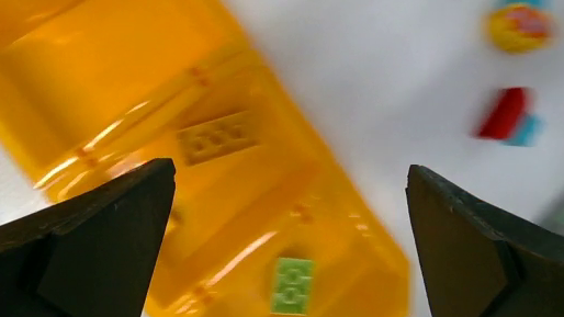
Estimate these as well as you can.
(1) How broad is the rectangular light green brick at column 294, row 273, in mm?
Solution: roughly 31 mm
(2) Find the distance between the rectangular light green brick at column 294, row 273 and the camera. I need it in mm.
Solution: roughly 368 mm
